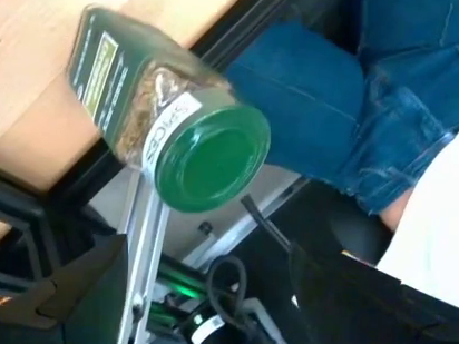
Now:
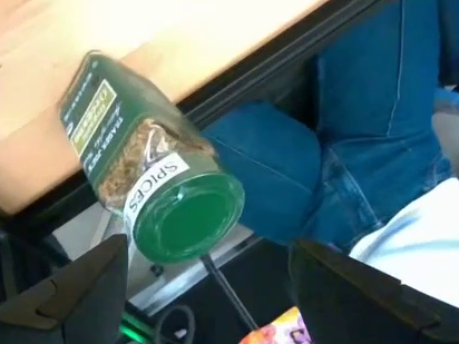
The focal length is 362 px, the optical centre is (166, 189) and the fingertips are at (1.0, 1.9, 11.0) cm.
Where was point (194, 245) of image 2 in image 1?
[222, 189]
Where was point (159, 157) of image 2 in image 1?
[169, 101]
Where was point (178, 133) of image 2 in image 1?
[189, 72]
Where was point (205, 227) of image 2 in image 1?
[231, 169]
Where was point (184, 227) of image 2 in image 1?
[207, 171]
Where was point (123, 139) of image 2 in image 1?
[130, 90]
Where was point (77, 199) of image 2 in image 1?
[106, 165]
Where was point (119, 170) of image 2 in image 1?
[132, 124]
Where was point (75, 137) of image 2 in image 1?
[86, 99]
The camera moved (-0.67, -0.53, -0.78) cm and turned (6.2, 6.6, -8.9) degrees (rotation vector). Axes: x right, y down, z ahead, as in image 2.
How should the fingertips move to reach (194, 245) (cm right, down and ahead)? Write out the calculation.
Match in image 1: (222, 189)
Lens distortion: small
Without the rotation = (222, 189) rotated by (-6.2, -6.6, 8.9) degrees = (177, 233)
Shift in x = 177 - 194 = -17 px
Pixels from centre = 177 - 166 = 11 px
Depth = (focal length × move right - pixels from centre × move ahead) / shift = (362 × (-0.67) - 11 × (-0.78)) / (-17) = (-242.54 - (-8.58)) / (-17) = -233.96 / (-17) = 13.8 cm
Right of the camera = (x - centre x) × depth / focal length = (194 - 166) × 13.8 / 362 = 1.1 cm
Down from the camera = (y - centre y) × depth / focal length = (245 - 189) × 13.8 / 362 = 2.1 cm
Offset = (right, down, depth) - fingertips = (1.1, 2.1, 13.8) - (1.0, 1.9, 11.0) = (0.1, 0.2, 2.8) cm
Is that point where the fingertips would close? no
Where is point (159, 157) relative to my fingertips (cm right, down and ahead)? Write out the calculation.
Match in image 1: (169, 101)
Lens distortion: small
Without the rotation = (169, 101) rotated by (-6.2, -6.6, 8.9) degrees = (138, 140)
Shift in x = 138 - 159 = -21 px
Pixels from centre = 138 - 166 = -28 px
Depth = (focal length × move right - pixels from centre × move ahead) / shift = (362 × (-0.67) - (-28) × (-0.78)) / (-21) = (-242.54 - 21.84) / (-21) = -264.38 / (-21) = 12.6 cm
Right of the camera = (x - centre x) × depth / focal length = (159 - 166) × 12.6 / 362 = -0.2 cm
Down from the camera = (y - centre y) × depth / focal length = (157 - 189) × 12.6 / 362 = -1.1 cm
Offset = (right, down, depth) - fingertips = (-0.2, -1.1, 12.6) - (1.0, 1.9, 11.0) = (-1.2, -3.0, 1.6) cm
Is that point where the fingertips would close? no
